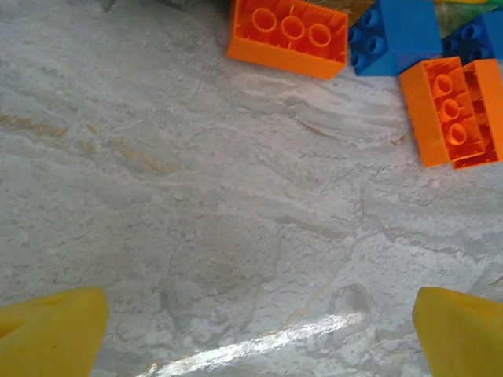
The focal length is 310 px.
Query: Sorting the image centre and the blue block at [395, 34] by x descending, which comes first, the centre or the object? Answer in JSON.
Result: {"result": "the object"}
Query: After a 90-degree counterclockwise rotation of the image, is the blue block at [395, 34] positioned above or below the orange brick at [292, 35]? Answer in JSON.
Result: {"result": "above"}
